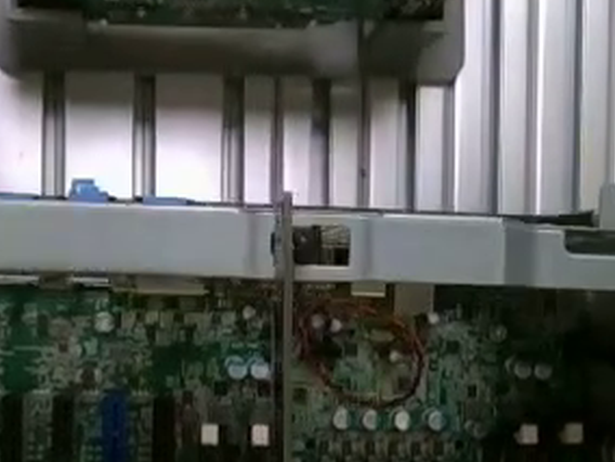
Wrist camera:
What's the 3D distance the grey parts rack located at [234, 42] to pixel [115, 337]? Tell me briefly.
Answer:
Going straight from the grey parts rack located at [234, 42] to pixel [115, 337] covers 0.138m.
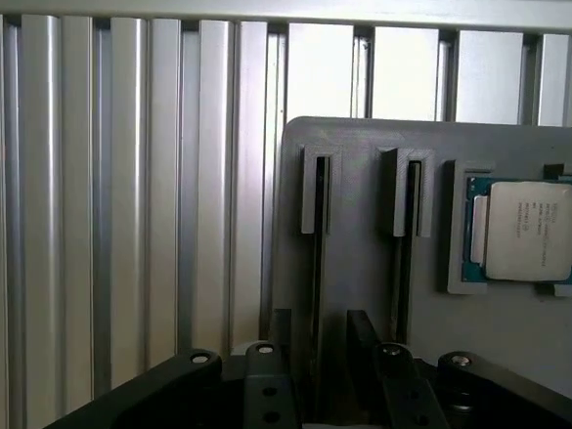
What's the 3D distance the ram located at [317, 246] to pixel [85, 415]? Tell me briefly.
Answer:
Going straight from the ram located at [317, 246] to pixel [85, 415] covers 0.111m.
